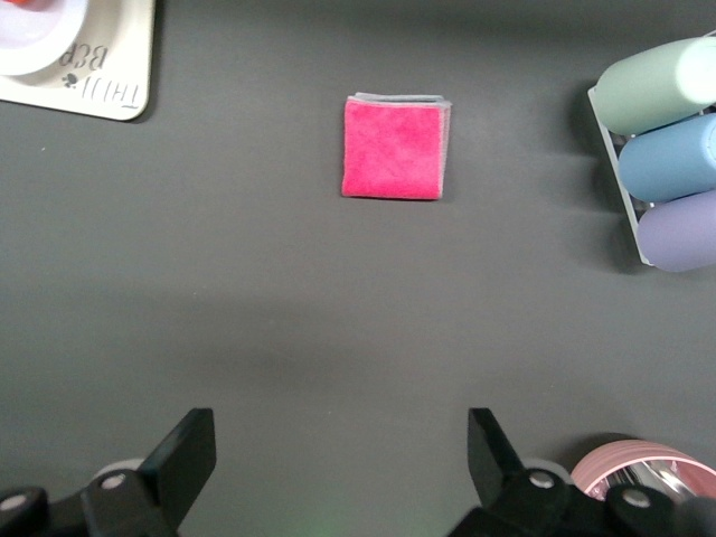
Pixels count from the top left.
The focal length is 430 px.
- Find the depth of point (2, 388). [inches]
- The depth is 25.1 inches.
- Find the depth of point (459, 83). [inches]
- The depth is 20.0 inches.
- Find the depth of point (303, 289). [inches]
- The depth is 22.5 inches.
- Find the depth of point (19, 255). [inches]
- The depth is 23.6 inches.
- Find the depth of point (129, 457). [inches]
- The depth is 25.3 inches.
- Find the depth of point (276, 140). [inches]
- The depth is 21.2 inches.
